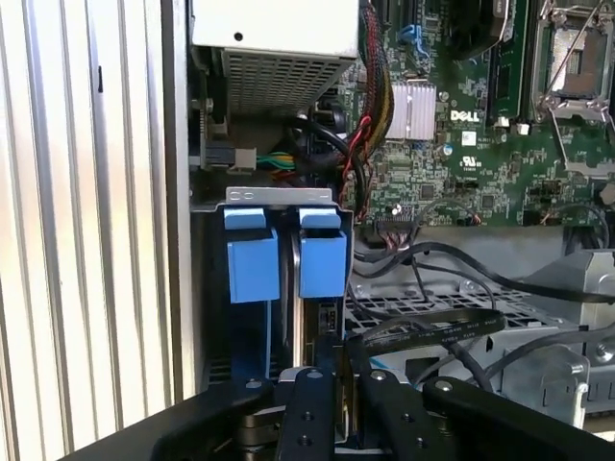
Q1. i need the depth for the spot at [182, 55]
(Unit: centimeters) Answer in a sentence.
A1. The camera's distance to the spot at [182, 55] comes out to 13.1 centimetres.

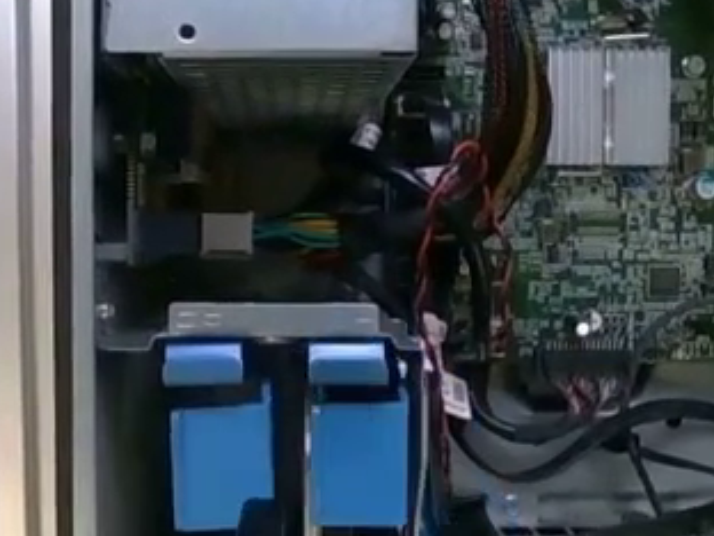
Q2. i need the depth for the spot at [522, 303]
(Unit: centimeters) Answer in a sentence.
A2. The camera's distance to the spot at [522, 303] comes out to 33.1 centimetres.

